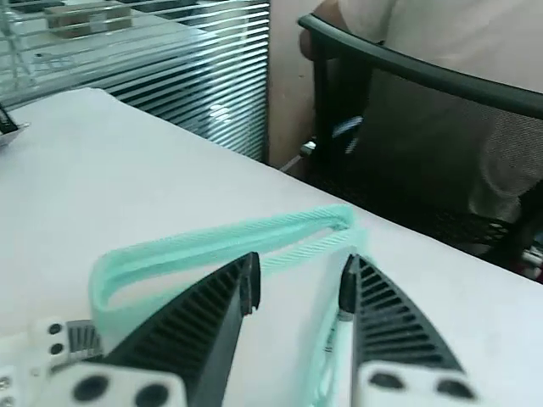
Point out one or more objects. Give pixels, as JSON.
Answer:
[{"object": "pouch", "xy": [212, 241]}]

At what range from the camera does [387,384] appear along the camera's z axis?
2.99 inches

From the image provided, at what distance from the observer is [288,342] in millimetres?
359

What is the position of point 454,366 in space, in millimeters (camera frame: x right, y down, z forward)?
(38, 35, 83)

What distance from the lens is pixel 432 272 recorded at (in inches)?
18.19

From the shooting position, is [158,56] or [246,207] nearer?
[246,207]

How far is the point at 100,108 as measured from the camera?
64.0 cm

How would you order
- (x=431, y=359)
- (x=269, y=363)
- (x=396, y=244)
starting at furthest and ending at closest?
(x=396, y=244)
(x=269, y=363)
(x=431, y=359)

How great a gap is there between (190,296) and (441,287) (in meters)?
0.410

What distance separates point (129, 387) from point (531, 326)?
47.6cm

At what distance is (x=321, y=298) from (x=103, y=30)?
0.649m

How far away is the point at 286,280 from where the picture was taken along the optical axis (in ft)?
1.367

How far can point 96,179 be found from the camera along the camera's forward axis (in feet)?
1.648

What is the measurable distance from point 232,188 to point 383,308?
17.35 inches

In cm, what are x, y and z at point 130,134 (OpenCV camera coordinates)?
(-23.3, -10.8, 59.5)

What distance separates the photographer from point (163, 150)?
575 millimetres

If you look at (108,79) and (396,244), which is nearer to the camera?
(396,244)

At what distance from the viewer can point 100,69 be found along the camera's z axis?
0.743 m
